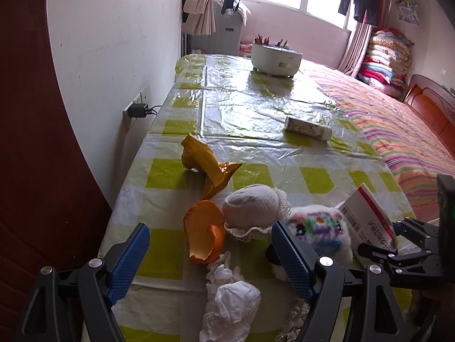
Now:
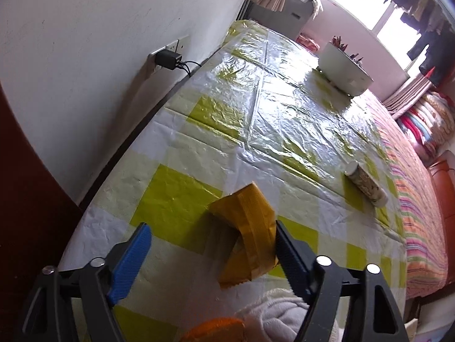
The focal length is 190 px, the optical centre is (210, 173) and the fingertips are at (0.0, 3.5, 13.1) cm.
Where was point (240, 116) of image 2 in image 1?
[194, 123]
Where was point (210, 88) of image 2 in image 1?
[170, 115]
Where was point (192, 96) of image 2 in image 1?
[161, 123]
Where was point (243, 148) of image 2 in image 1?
[199, 137]
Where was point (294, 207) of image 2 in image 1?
[242, 156]
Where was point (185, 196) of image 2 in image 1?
[172, 167]
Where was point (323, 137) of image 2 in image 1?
[260, 113]
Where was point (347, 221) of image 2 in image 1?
[294, 154]
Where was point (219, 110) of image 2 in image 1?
[179, 124]
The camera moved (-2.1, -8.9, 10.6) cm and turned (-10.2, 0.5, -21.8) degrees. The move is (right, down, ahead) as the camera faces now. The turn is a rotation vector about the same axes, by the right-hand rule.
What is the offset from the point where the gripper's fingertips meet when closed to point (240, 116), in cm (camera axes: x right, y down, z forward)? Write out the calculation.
Match in image 1: (194, 123)
Lens distortion: small
Corrected for the turn = (194, 123) rotated by (10.2, -0.5, 21.8) degrees = (219, 82)
Shift in y = 82 - 116 = -34 px
Pixels from centre = 82 - 173 = -91 px
Depth = (focal length * move down - pixels from centre * move ahead) / shift = (190 * (-8.9) - (-91) * 10.6) / (-34) = (-1691 - (-964.6)) / (-34) = -726.4 / (-34) = 21.4 cm
Right of the camera: about 3.5 cm
Down from the camera: about -6.6 cm
Offset = (right, down, depth) - fingertips = (3.5, -6.6, 21.4) - (0.0, 3.5, 13.1) = (3.5, -10.1, 8.3) cm
Would closing now pinch that exact spot? no
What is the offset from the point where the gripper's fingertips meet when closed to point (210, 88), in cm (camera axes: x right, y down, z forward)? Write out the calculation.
Match in image 1: (170, 115)
Lens distortion: small
Corrected for the turn = (170, 115) rotated by (10.2, -0.5, 21.8) degrees = (198, 64)
Shift in y = 64 - 88 = -24 px
Pixels from centre = 64 - 173 = -109 px
Depth = (focal length * move down - pixels from centre * move ahead) / shift = (190 * (-8.9) - (-109) * 10.6) / (-24) = (-1691 - (-1155.4)) / (-24) = -535.6 / (-24) = 22.3 cm
Right of the camera: about -0.1 cm
Down from the camera: about -10.8 cm
Offset = (right, down, depth) - fingertips = (-0.1, -10.8, 22.3) - (0.0, 3.5, 13.1) = (-0.1, -14.3, 9.2) cm
Would closing now pinch that exact spot? no
